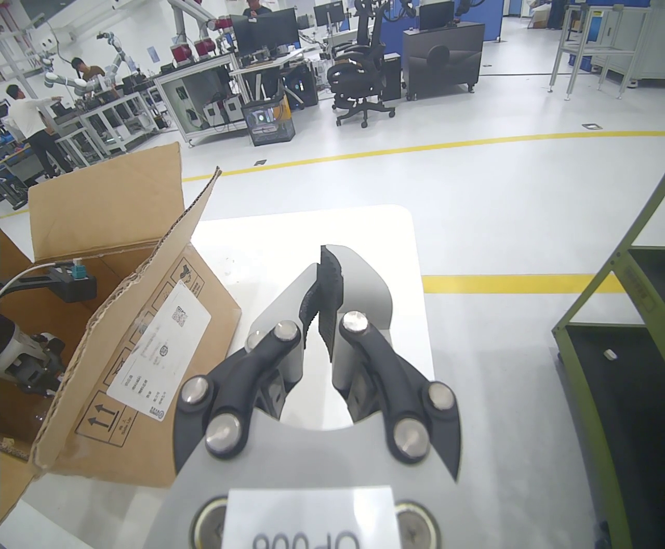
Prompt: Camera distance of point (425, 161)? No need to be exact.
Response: 69 inches

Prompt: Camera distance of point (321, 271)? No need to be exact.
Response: 5 inches

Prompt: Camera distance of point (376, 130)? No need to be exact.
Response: 91 inches

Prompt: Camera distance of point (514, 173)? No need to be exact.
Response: 55 inches

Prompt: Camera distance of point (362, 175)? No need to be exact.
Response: 72 inches

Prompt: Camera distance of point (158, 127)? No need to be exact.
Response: 165 inches

